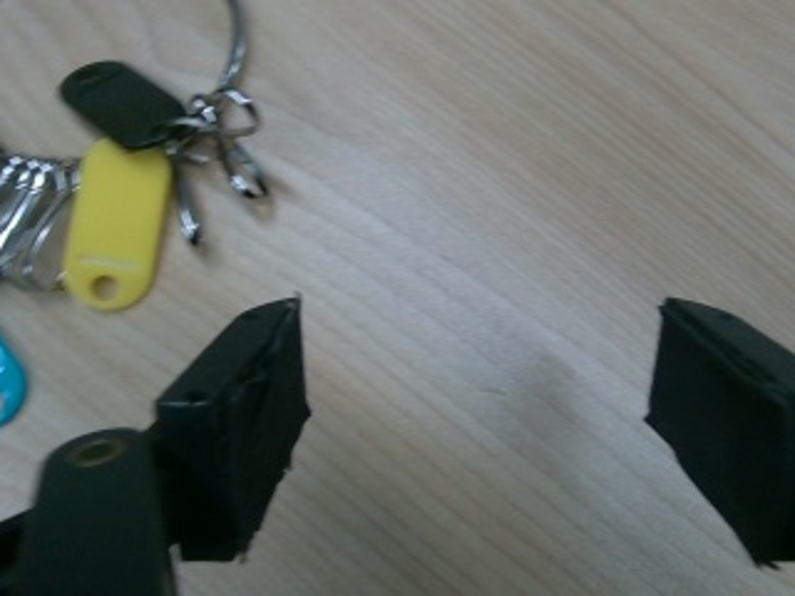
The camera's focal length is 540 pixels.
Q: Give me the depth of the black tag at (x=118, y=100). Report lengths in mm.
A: It's roughly 150 millimeters from the lens.
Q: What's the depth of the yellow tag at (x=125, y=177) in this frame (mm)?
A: It's about 146 millimeters away.
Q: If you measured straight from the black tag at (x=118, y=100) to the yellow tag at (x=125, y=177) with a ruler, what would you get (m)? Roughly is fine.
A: Best guess: 0.02 meters.
